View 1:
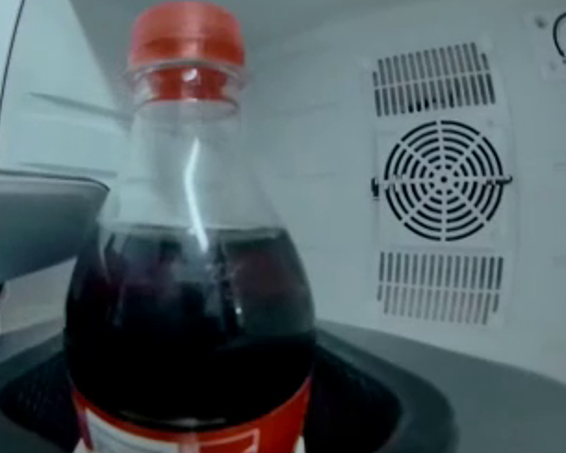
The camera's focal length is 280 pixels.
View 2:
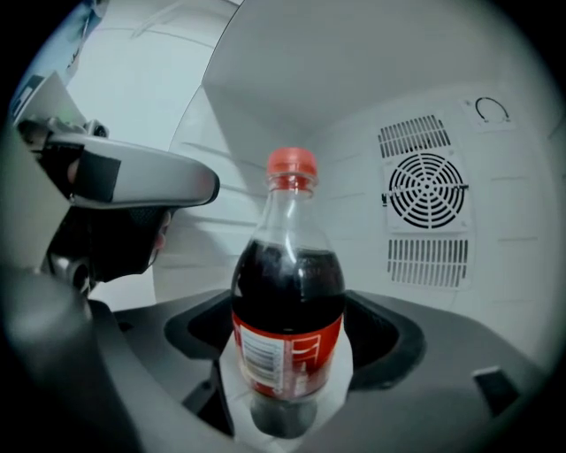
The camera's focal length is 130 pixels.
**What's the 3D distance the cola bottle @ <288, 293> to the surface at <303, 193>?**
about 69 mm

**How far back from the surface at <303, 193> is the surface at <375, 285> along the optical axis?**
about 38 mm

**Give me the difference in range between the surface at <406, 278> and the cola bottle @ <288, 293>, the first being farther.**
about 33 mm

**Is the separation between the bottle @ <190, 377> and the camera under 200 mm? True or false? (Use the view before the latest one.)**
true

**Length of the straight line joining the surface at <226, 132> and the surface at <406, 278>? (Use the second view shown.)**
about 269 mm

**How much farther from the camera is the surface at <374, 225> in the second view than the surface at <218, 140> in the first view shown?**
54 mm

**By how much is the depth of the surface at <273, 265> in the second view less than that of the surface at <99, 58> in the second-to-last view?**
45 mm

